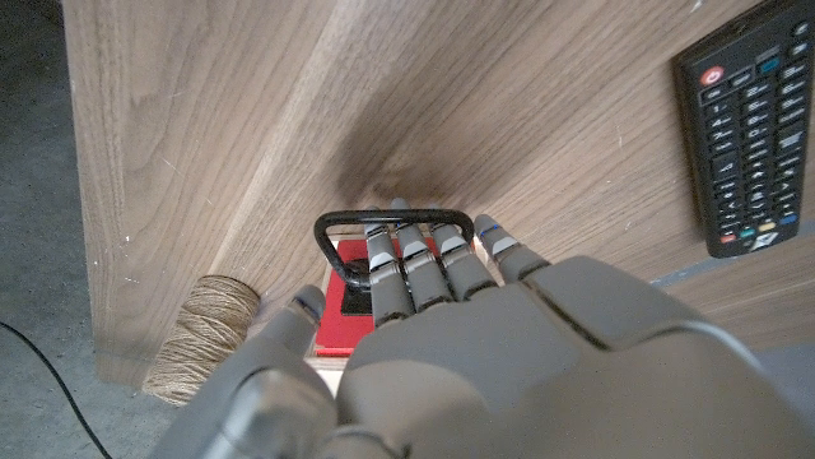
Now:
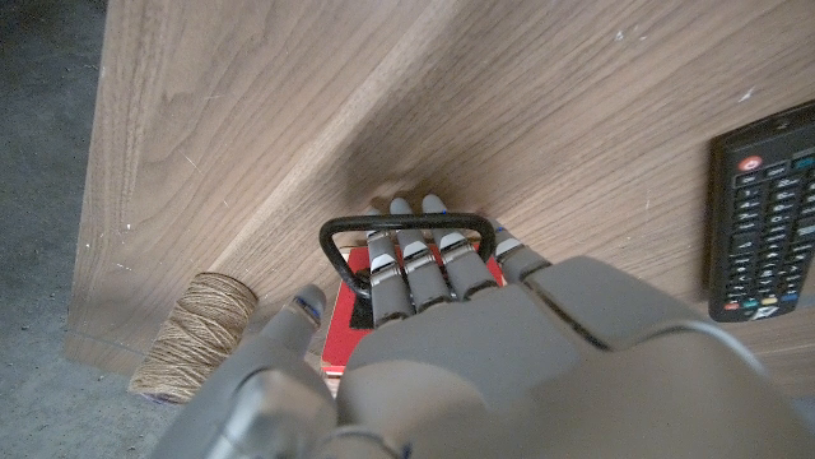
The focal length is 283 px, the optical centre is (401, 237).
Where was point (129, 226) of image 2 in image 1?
[128, 238]
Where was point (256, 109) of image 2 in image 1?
[217, 100]
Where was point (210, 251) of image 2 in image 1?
[206, 254]
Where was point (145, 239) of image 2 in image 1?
[145, 249]
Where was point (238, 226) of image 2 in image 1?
[226, 223]
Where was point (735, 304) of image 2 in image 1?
[731, 235]
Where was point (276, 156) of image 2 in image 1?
[246, 145]
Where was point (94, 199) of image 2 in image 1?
[92, 215]
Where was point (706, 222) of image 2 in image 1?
[686, 152]
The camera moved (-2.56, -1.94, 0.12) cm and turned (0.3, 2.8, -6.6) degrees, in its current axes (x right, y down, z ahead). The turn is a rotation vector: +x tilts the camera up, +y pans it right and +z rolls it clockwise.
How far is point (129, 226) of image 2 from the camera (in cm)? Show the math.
Match in image 1: (128, 238)
Lens distortion: small
Without the rotation = (128, 238) rotated by (-0.3, -2.8, 6.6) degrees = (102, 206)
Parallax in x = 102 - 129 = -27 px
Pixels from centre = 102 - 401 = -299 px
Depth = (focal length * move right - pixels from centre * move ahead) / parallax = (283 * (-2.56) - (-299) * 0.12) / (-27) = (-724.48 - (-35.88)) / (-27) = -688.6 / (-27) = 25.5 cm
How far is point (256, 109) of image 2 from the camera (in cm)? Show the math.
Match in image 1: (217, 100)
Lens distortion: small, but non-square pixels can throw off triangulation
Depth by eye ~ 16.6 cm
